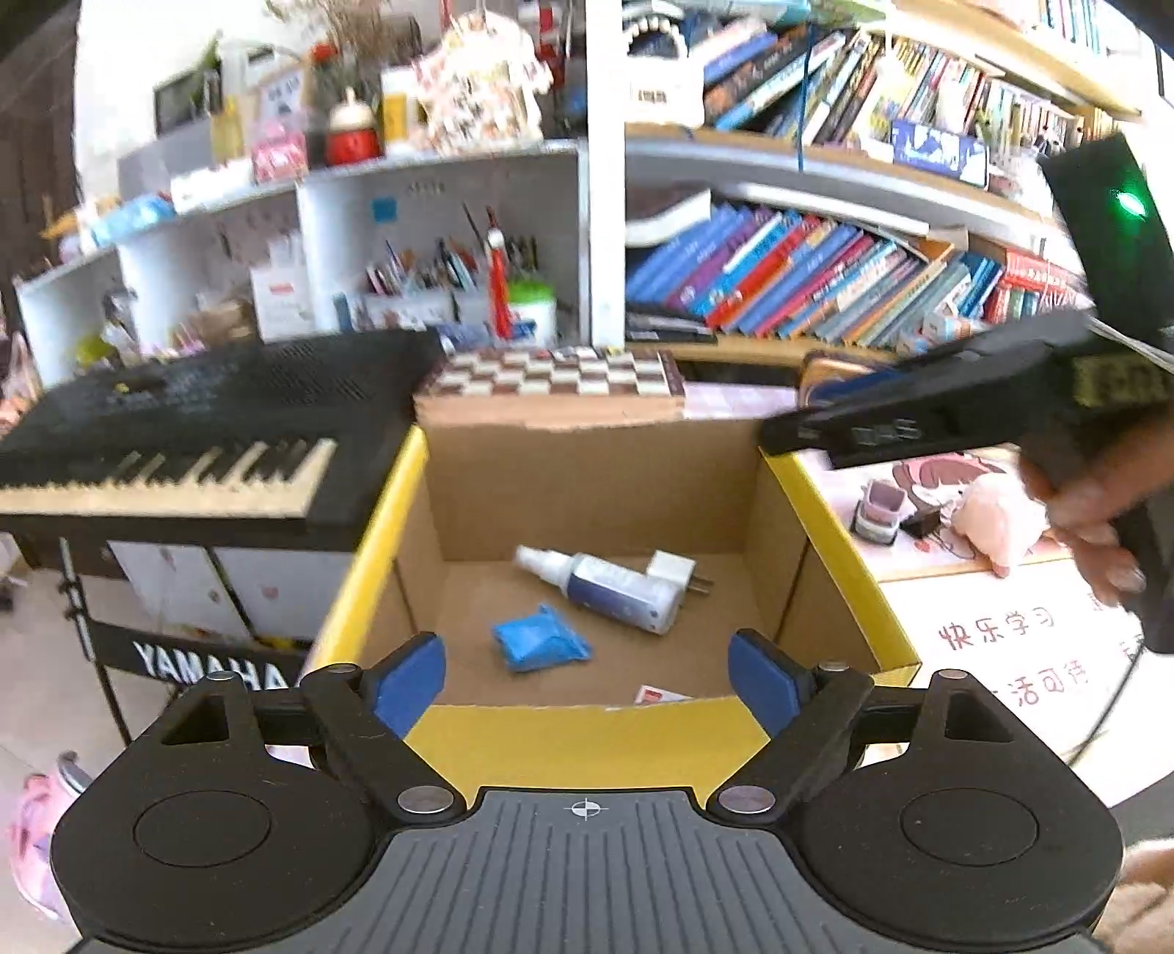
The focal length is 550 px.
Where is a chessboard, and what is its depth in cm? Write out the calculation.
Position in the image: (569, 385)
Edge pixels: (419, 391), (683, 383)
Apparent size = √((683 - 419)² + (391 - 383)²) = 264 px
Real size ≈ 28.9 cm
Distance from the camera = focal length × real size / apparent size = 550 × 28.9 / 264 = 60.2 cm
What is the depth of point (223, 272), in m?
0.852
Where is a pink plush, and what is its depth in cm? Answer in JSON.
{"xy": [996, 514], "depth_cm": 37.6}
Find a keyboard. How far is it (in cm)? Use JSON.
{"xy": [234, 442], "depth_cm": 54.5}
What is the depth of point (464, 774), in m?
0.204
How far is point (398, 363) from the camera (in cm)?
61.4
